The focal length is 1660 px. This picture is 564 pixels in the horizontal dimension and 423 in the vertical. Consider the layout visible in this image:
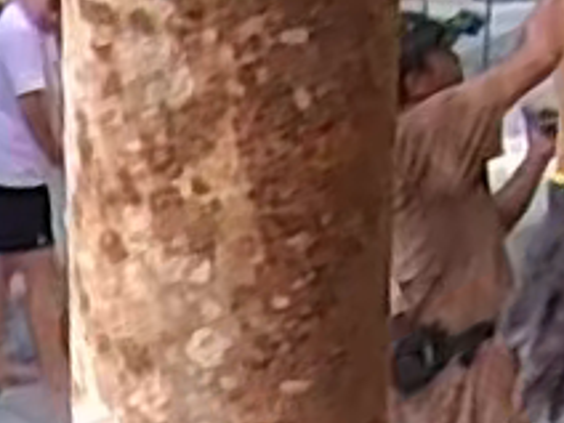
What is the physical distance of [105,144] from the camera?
222 millimetres

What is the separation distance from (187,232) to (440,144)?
8.460 feet

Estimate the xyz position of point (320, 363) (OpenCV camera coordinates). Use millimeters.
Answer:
(5, 21, 227)

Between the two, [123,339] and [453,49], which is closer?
[123,339]

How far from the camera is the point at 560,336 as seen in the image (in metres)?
1.07

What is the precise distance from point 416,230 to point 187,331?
266.4 centimetres

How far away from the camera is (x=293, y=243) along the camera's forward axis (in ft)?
0.73

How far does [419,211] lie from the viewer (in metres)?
2.84

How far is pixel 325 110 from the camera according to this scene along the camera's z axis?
220 mm

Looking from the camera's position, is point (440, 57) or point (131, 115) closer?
point (131, 115)

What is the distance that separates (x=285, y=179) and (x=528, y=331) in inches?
34.28

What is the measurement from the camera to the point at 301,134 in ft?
0.72

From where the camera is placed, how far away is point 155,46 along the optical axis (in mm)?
215

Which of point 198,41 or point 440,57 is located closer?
point 198,41

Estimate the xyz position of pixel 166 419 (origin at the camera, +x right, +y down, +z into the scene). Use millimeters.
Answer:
(-16, 28, 226)

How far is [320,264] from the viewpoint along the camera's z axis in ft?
0.73

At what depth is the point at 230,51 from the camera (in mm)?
213

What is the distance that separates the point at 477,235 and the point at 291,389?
8.623ft

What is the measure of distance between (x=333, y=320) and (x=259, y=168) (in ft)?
0.08

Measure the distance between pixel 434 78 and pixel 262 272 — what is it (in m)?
2.62

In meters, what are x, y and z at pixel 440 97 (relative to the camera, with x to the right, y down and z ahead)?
(0.266, -0.192, 2.780)
